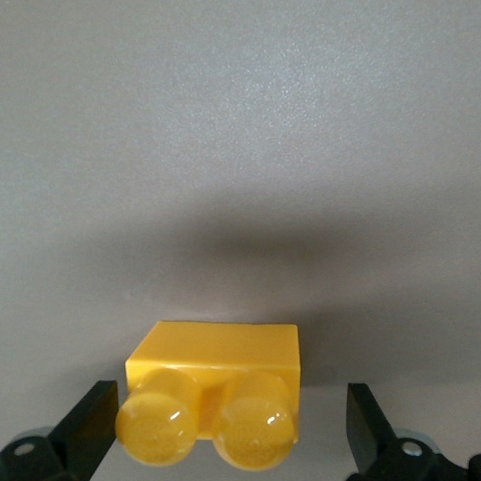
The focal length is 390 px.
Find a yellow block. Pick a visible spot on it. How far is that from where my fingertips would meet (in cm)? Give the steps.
Where the fingertips would meet: at (234, 391), depth ≈ 16.4 cm
Yellow block: at (218, 381), depth ≈ 13.3 cm
Ahead = object depth - fingertip depth = 13.3 - 16.4 = -3.1 cm
Right of the fingertips ≈ -0.3 cm
Down from the fingertips ≈ -1.6 cm
Distance = √(ahead² + right² + down²) = √((-3.1)² + (-0.3)² + (-1.6)²) = 3.5 cm
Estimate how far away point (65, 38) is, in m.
0.15
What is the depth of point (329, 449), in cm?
17.9
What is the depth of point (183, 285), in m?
0.17
